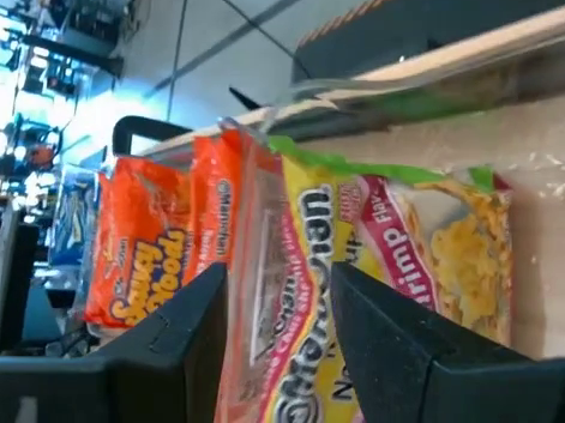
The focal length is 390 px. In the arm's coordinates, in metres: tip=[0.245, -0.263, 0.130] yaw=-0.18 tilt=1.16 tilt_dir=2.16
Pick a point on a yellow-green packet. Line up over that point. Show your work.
Yellow-green packet: at (392, 267)
Going straight down, the gripper lands at: (519, 306)
Offset right in the picture ≈ -0.007 m
Offset up in the picture ≈ 0.011 m
Picture right, in the arm's axes = (cos(yaw), sin(yaw)) = (cos(-0.18), sin(-0.18)) = (0.984, -0.179)
Picture up, in the arm's axes = (-sin(yaw), cos(yaw)) = (0.179, 0.984)
Move = offset right · picture right + offset up · picture up = -0.007 · (0.984, -0.179) + 0.011 · (0.179, 0.984) = (-0.005, 0.012) m
Target = tip + move = (0.245, -0.263) + (-0.005, 0.012) = (0.240, -0.251) m
Length of the move = √((-0.005)² + 0.012²) = 0.013 m
Lined up before the move (within 0.02 m)? 0.013 < 0.02, so yes
